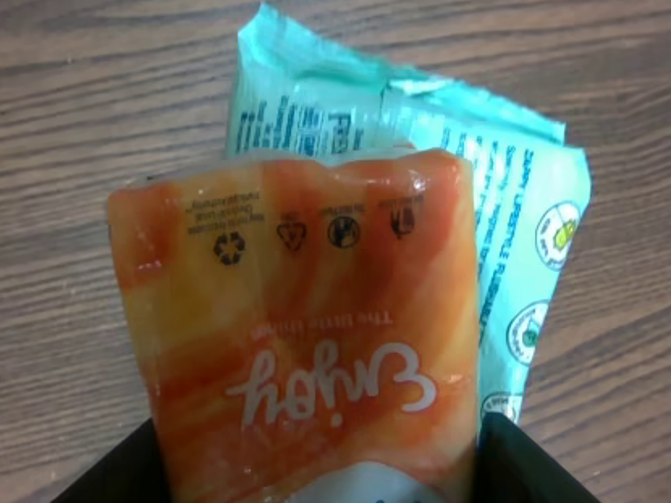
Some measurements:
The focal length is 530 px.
Which is farther out, the orange pouch located at 301,338 or the teal packet located at 508,209?
Answer:
teal packet
Estimate the true distance between the teal packet located at 508,209 and the orange pouch located at 301,338. Report lengths in inches. Number only.
Answer:
1.8
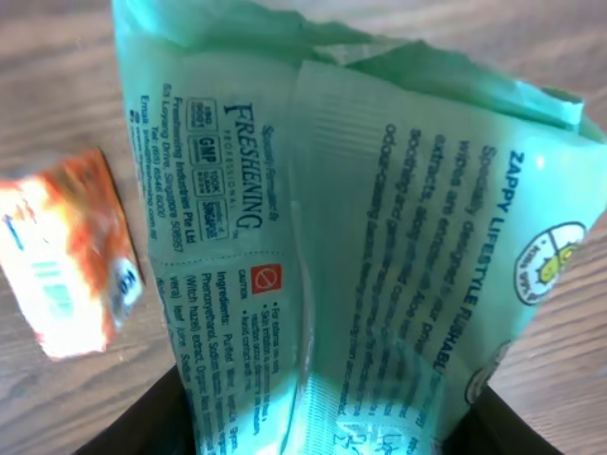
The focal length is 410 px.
Which is farther out, the orange sachet located at 63,253 or the spot at pixel 19,161?
Answer:
spot at pixel 19,161
Estimate the true distance between the spot at pixel 594,111 and the orange sachet located at 63,253. Report lengths in inches. Number only.
Answer:
9.0
